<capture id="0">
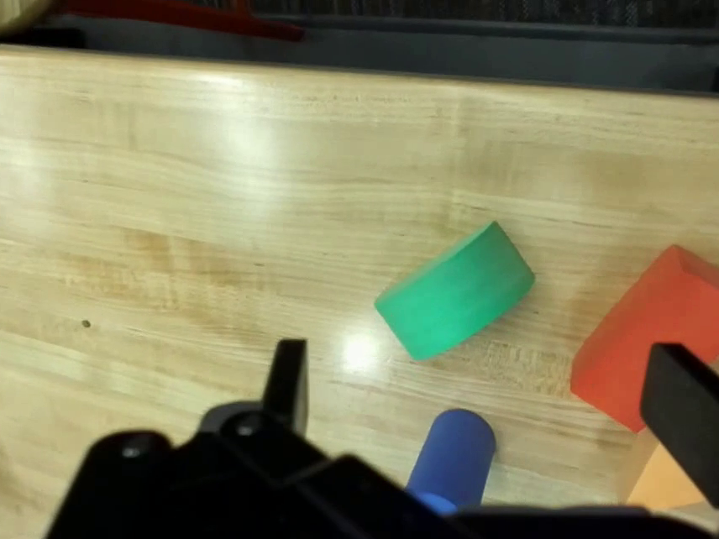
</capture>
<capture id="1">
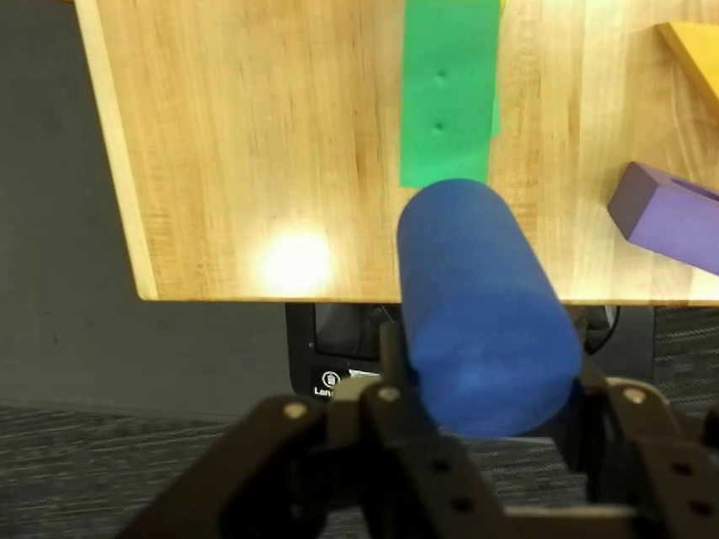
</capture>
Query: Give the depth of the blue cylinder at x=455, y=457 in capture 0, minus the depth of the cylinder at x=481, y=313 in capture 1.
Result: 18 cm.
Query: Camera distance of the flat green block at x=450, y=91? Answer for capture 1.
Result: Around 25 cm.
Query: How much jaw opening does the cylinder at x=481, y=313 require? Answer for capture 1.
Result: Around 4 cm.
